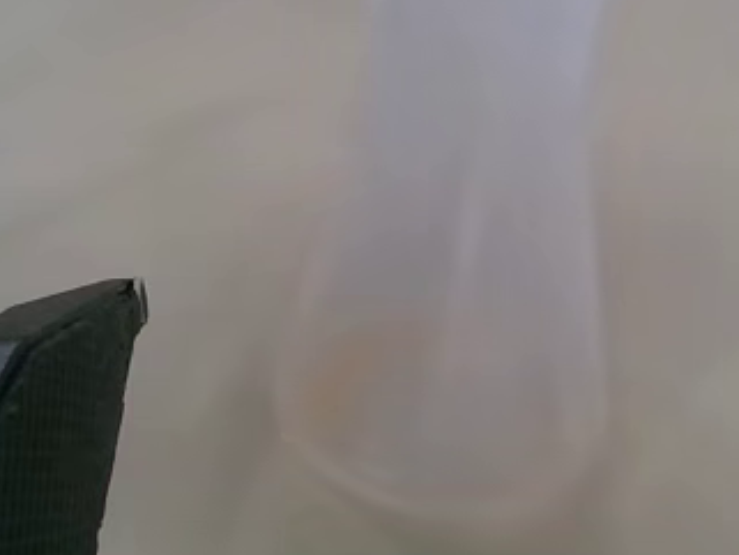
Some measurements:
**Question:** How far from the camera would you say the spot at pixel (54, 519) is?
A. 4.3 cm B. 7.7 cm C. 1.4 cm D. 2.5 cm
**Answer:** B

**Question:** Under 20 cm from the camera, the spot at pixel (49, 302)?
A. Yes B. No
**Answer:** A

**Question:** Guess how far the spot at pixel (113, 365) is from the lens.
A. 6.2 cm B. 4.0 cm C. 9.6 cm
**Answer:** C

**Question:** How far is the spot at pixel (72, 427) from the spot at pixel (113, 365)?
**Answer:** 1.5 cm

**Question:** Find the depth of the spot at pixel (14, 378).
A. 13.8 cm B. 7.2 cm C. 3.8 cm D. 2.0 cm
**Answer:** B

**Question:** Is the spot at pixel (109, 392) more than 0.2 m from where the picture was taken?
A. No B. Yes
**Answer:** A

